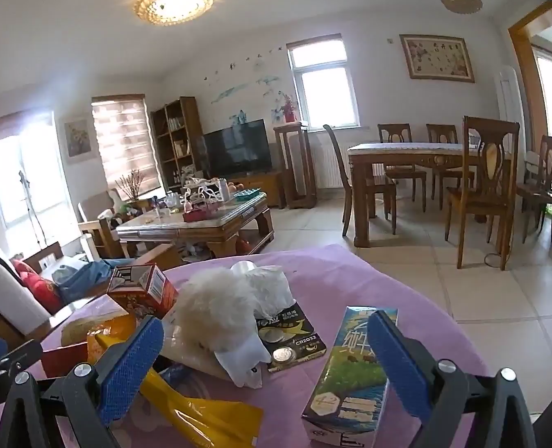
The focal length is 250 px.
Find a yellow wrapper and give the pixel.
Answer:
[206, 419]

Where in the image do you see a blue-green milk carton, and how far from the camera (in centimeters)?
(353, 378), 13.5 centimeters

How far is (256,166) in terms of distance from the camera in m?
3.506

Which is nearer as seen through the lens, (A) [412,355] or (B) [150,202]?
(A) [412,355]

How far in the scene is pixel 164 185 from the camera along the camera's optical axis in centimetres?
416.9

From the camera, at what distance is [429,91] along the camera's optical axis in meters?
2.421

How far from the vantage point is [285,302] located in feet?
0.889

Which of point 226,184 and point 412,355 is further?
point 226,184

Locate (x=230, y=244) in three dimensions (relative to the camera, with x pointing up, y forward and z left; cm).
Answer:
(-15.0, 183.3, 32.9)

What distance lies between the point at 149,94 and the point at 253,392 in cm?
492.6

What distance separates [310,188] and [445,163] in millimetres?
1930

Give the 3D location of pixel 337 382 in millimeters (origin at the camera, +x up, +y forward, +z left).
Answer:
(-100, 135, -40)

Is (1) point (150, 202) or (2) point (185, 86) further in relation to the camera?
(2) point (185, 86)

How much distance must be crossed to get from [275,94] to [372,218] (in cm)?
218.7

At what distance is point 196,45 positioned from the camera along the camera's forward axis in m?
3.063

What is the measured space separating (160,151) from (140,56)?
178.3 cm

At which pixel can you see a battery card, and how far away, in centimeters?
(292, 341), 22.6 centimeters

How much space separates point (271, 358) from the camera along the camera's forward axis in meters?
0.210

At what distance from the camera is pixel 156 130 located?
3.914 m

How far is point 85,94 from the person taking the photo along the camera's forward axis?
2.624 meters

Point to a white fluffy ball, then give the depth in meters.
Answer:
(218, 312), 0.194 meters
